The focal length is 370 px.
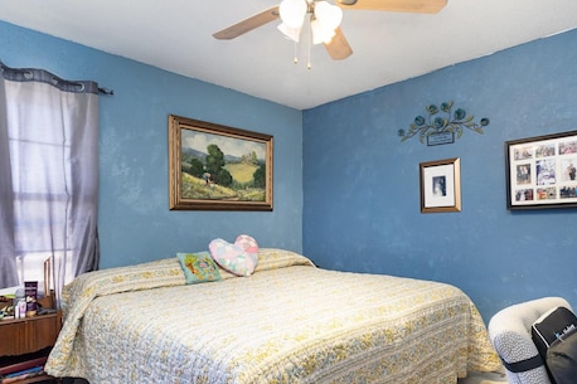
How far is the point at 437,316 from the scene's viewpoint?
6.82 feet

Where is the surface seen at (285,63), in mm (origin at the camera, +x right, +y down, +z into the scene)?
(-7, -1058, 3228)

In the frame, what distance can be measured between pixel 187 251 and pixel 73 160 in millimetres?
1121

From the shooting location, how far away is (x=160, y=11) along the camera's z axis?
2.55 meters

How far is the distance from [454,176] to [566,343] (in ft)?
7.35

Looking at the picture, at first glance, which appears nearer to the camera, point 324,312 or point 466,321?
point 324,312

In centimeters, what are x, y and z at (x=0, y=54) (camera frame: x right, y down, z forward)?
(-185, -88, 276)

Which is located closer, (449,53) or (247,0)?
(247,0)

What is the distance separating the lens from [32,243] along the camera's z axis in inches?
108

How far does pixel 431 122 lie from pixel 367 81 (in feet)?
2.44

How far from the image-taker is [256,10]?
2475mm

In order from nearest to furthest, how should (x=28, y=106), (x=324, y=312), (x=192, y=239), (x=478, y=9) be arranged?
(x=324, y=312) < (x=478, y=9) < (x=28, y=106) < (x=192, y=239)

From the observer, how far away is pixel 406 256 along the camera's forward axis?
333cm

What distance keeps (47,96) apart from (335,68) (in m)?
2.16

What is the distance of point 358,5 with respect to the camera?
71.7 inches

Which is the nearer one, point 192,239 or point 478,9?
point 478,9

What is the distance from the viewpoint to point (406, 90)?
346 centimetres

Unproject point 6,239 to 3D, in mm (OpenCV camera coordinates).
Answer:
(-1797, 324, 2621)

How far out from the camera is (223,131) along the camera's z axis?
3.75 meters

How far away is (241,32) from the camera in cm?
216

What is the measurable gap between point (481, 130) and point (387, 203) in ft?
3.49

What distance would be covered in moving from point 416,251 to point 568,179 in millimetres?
1323

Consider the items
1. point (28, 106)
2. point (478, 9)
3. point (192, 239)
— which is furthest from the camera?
point (192, 239)
